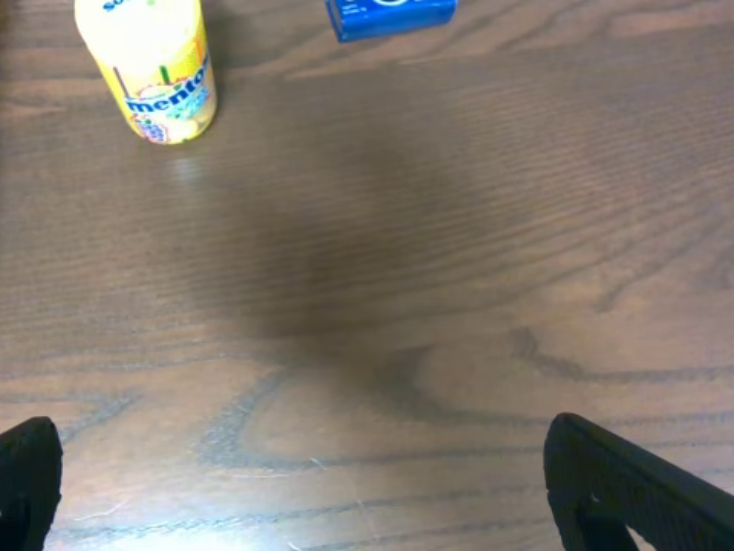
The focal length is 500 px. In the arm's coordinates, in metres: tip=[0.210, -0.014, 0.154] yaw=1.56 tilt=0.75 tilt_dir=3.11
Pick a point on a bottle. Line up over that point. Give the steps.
Bottle: at (144, 39)
Going straight down, the gripper lands at: (288, 445)
Gap right in the picture ≈ -0.067 m
Gap up in the picture ≈ 0.170 m
Picture right, in the arm's axes = (cos(yaw), sin(yaw)) = (cos(1.56), sin(1.56)) = (0.011, 1.000)
Picture up, in the arm's axes = (-sin(yaw), cos(yaw)) = (-1.000, 0.011)
Move = gap right × picture right + gap up × picture up = -0.067 × (0.011, 1.000) + 0.170 × (-1.000, 0.011) = (-0.171, -0.065) m
Goal = tip + move = (0.210, -0.014) + (-0.171, -0.065) = (0.039, -0.079) m
Length of the move = √((-0.171)² + (-0.065)²) = 0.183 m
Already lined up (within 0.02 m)? 0.183 ≥ 0.02, so no
